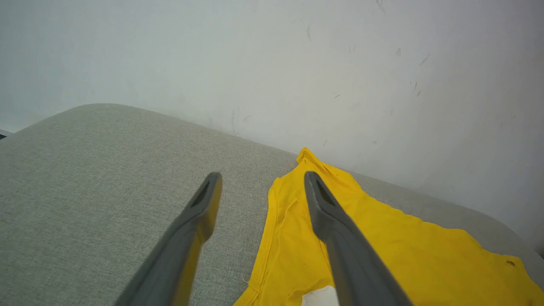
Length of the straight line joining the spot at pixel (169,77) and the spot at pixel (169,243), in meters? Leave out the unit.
0.559
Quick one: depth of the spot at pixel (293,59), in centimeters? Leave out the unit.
47.6
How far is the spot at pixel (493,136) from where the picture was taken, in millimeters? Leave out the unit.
523
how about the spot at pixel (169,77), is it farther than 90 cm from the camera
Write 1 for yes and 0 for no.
0
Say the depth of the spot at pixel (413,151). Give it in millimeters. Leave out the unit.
570
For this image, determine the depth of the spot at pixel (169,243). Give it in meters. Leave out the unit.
0.062
